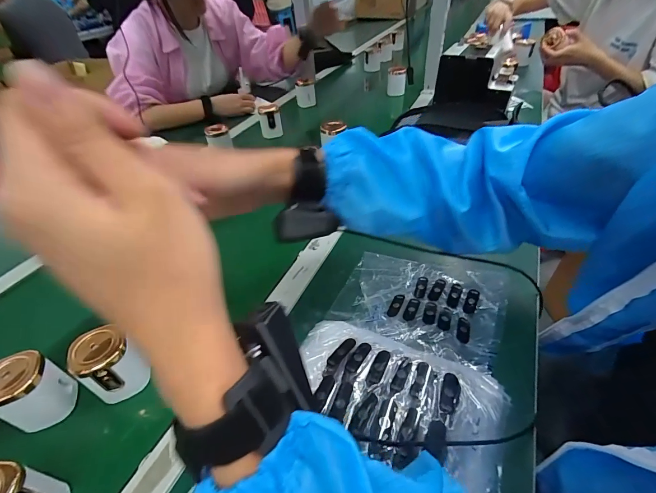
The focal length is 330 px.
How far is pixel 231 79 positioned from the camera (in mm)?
1241

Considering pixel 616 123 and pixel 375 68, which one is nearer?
pixel 616 123

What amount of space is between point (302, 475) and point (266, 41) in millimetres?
1253

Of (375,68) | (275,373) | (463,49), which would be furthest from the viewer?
(375,68)

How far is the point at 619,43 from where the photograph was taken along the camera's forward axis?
0.961m

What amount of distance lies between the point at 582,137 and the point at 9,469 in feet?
1.828

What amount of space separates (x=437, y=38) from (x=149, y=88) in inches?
34.59

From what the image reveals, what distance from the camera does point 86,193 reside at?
0.132 metres

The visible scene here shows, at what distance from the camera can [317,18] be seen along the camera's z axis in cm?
92.6

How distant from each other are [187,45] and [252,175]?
103.8 centimetres

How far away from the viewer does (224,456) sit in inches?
5.59

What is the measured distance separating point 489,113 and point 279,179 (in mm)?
720

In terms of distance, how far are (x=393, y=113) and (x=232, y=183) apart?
988 mm

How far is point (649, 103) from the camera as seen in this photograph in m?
0.255

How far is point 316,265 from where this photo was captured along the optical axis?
0.510 m

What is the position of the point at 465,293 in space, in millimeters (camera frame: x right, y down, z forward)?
(183, 63, 436)

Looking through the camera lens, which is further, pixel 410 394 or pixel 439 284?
pixel 439 284

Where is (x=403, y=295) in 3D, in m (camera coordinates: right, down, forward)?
(0.102, 0.067, 0.442)

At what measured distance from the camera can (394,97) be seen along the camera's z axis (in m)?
1.102

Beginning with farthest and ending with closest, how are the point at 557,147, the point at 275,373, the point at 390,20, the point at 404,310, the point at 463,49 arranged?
1. the point at 390,20
2. the point at 463,49
3. the point at 404,310
4. the point at 557,147
5. the point at 275,373

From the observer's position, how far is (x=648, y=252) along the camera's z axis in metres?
0.266

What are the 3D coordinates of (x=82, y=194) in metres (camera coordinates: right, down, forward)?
(-0.099, -0.021, 0.130)

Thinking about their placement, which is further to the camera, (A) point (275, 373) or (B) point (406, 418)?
(B) point (406, 418)
